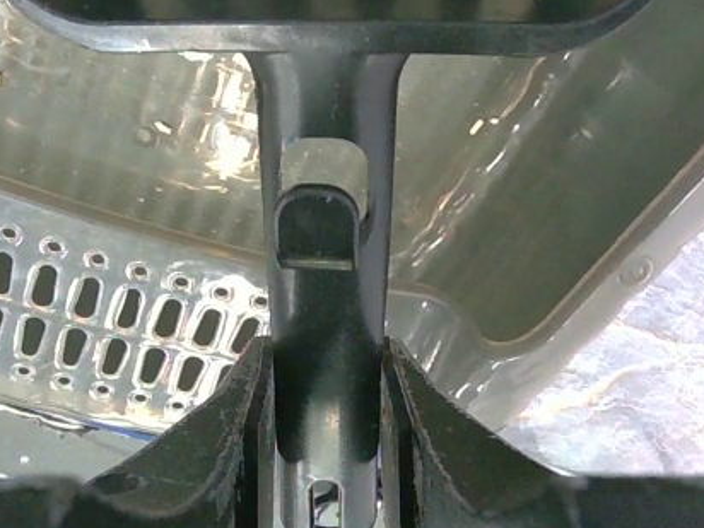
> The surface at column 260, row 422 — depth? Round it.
approx. 4 inches
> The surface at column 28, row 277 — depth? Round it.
approx. 6 inches
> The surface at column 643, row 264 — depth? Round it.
approx. 6 inches
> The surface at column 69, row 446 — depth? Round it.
approx. 11 inches
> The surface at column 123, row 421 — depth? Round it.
approx. 7 inches
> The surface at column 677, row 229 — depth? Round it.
approx. 6 inches
